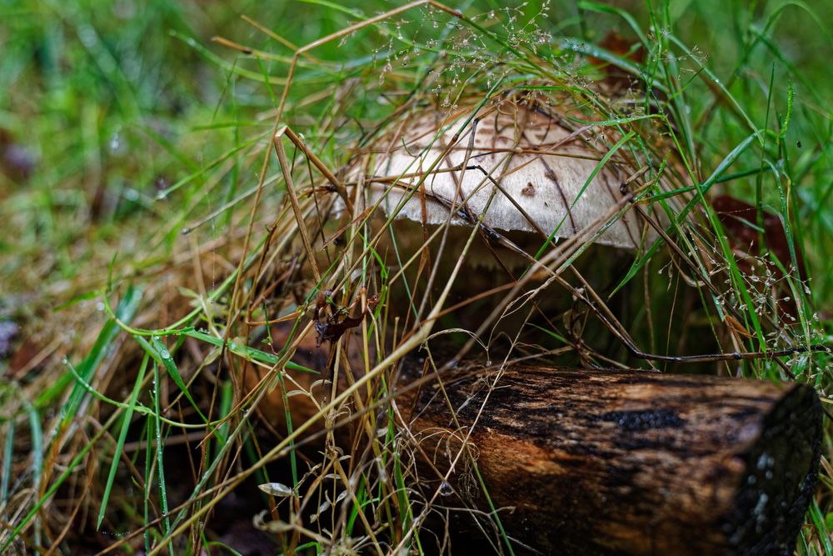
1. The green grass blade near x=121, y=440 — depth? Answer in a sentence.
The z-distance from the camera to the green grass blade near x=121, y=440 is 36.0 centimeters.
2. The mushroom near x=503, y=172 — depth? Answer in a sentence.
The z-distance from the camera to the mushroom near x=503, y=172 is 36.0 centimeters.
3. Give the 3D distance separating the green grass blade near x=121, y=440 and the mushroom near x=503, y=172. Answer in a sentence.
The 3D distance between the green grass blade near x=121, y=440 and the mushroom near x=503, y=172 comes to 19.6 centimeters.
